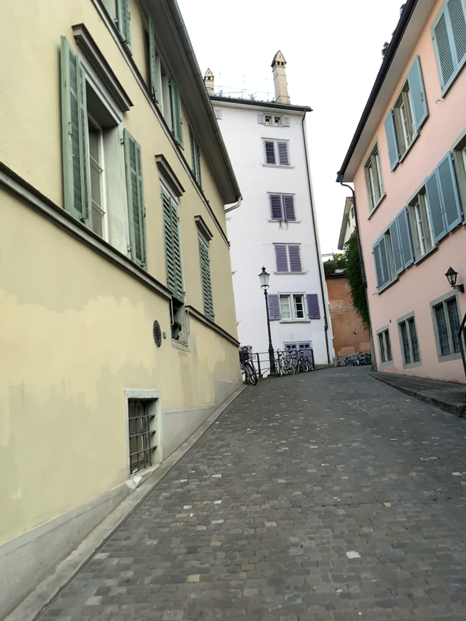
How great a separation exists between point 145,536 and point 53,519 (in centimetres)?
75

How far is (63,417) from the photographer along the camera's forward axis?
12.4ft

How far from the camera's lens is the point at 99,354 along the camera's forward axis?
4.66 meters

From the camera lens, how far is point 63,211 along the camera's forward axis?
424 centimetres

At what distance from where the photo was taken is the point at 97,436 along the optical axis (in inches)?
174

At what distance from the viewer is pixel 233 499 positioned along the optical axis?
4621 millimetres

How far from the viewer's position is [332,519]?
402 centimetres

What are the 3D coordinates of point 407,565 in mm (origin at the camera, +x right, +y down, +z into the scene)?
(1085, 1602, 3238)

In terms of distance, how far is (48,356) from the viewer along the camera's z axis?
3.67 m

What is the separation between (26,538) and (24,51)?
3.48 m

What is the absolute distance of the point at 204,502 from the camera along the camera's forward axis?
182 inches

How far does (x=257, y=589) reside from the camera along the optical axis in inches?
120

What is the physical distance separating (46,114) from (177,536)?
3446mm

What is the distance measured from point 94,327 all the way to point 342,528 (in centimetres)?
261

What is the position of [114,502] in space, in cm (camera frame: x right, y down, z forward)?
(-105, 169, 453)

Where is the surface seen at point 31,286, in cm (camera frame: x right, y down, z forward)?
(-139, -15, 356)

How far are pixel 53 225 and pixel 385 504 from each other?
11.5 ft
